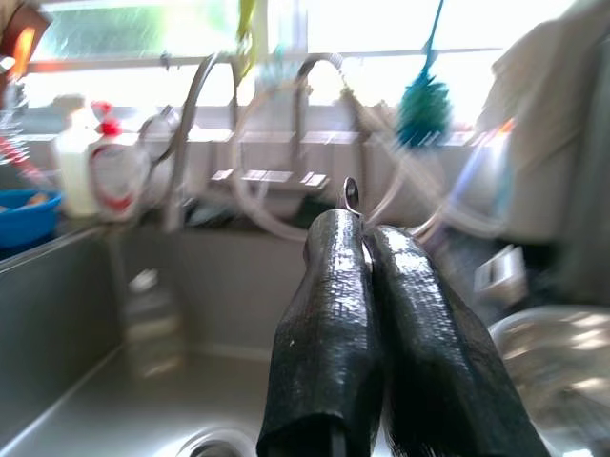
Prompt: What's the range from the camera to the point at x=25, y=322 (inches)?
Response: 18.9 in.

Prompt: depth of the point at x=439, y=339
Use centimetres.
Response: 5.7 cm.

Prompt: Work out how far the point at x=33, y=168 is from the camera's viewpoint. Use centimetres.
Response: 65.2 cm.

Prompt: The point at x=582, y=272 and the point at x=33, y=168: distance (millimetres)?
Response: 790 mm.

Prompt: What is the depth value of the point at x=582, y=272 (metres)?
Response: 0.342 m.

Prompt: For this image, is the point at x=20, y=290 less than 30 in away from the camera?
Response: Yes.

